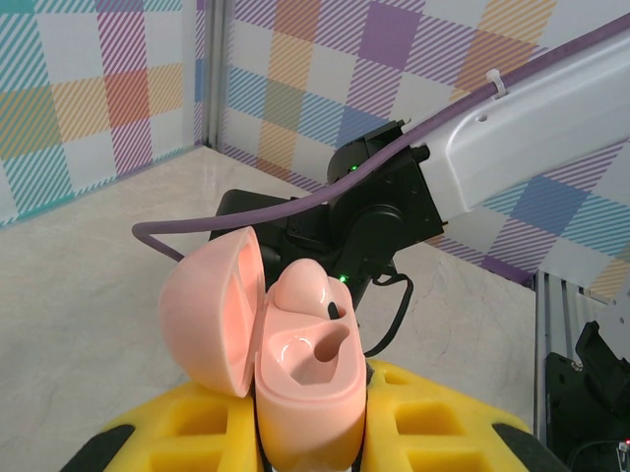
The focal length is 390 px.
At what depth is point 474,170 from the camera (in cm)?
22.5

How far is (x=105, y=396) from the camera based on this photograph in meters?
0.373

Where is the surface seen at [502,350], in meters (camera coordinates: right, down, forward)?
(0.264, 0.155, 0.525)

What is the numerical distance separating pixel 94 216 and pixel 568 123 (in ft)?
1.969

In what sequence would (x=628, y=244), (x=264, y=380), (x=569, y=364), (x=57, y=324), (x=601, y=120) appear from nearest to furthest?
(x=264, y=380), (x=601, y=120), (x=57, y=324), (x=569, y=364), (x=628, y=244)

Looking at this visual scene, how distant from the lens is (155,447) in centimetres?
5.5

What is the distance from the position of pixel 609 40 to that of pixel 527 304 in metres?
0.501

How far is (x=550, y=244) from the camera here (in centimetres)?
67.6

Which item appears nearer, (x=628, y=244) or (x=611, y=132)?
(x=611, y=132)

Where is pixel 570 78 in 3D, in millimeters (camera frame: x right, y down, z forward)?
(138, -84, 203)

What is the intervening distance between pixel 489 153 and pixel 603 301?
61.9 centimetres

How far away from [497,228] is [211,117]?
2.087 feet

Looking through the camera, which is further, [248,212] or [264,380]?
[248,212]

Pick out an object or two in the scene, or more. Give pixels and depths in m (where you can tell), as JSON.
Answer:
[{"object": "seated bud", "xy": [298, 288], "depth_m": 0.085}, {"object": "pink case", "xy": [311, 383]}]

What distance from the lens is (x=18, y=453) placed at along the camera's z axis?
32.3 cm

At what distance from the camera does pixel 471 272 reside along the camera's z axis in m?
0.657

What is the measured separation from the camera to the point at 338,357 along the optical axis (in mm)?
74

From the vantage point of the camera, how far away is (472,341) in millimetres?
528
